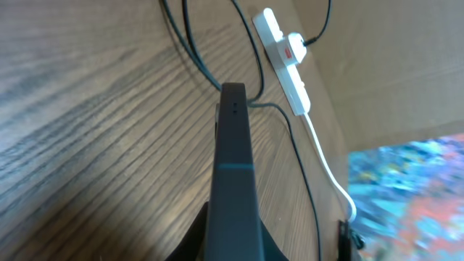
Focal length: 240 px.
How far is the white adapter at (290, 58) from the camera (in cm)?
41.3
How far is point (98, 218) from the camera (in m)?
0.14
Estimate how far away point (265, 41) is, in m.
0.42
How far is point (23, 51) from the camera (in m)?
0.13
